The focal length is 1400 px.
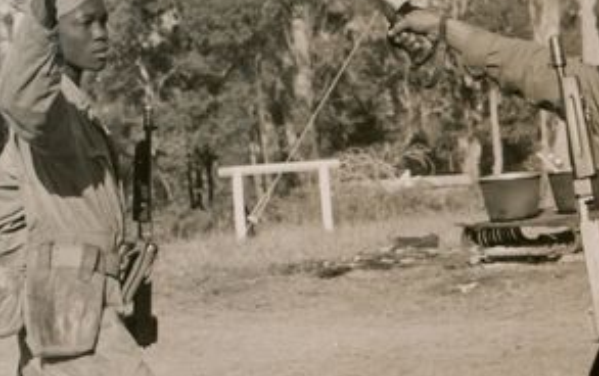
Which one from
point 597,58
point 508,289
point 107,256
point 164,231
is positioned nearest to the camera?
point 107,256

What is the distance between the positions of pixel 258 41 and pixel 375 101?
7.47 metres

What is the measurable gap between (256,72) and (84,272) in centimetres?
4914

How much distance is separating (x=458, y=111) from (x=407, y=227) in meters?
36.4

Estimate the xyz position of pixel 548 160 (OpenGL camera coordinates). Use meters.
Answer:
(3.35, 0.38, -18.69)

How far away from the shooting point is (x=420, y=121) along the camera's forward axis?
57819 mm

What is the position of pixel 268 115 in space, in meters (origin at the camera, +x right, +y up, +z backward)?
(-1.17, 2.80, -54.95)

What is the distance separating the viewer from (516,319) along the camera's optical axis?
539 inches

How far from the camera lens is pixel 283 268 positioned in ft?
62.7

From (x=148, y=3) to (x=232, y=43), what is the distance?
11.5 feet

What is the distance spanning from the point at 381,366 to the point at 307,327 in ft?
10.4

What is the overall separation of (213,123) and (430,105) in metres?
9.77

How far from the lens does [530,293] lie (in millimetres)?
15112

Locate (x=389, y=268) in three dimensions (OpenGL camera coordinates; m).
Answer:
(1.17, -1.05, -18.11)

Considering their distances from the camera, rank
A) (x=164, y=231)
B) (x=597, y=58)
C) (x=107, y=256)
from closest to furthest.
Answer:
1. (x=107, y=256)
2. (x=597, y=58)
3. (x=164, y=231)

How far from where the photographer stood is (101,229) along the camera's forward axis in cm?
522

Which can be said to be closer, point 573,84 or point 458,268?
point 573,84

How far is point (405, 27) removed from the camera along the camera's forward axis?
489 cm

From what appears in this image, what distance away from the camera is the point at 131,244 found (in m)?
5.38

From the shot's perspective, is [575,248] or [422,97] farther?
[422,97]

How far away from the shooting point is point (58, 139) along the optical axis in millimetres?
4940

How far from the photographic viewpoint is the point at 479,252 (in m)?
17.5
